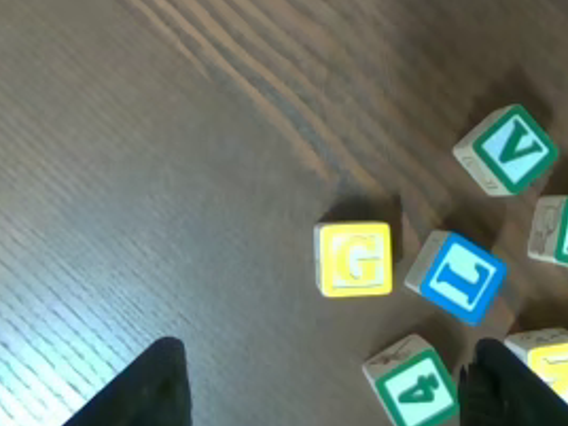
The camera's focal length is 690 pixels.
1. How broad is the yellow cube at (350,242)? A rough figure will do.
32 mm.
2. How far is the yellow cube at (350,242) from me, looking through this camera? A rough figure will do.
293 mm.
